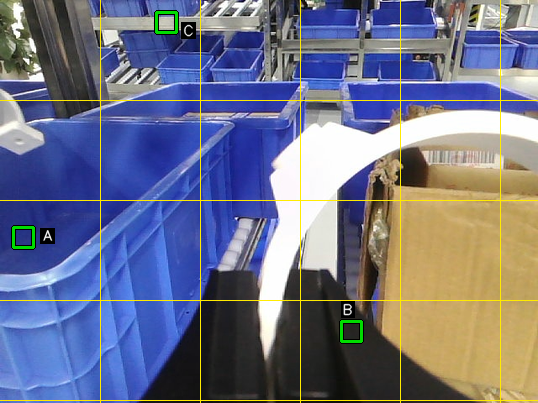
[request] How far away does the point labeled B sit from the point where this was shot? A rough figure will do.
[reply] It's about 0.08 metres away.
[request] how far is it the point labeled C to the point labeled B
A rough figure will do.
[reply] approx 2.63 metres
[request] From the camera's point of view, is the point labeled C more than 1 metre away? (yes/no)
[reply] Yes
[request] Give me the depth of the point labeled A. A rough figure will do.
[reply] It's about 0.59 metres away.
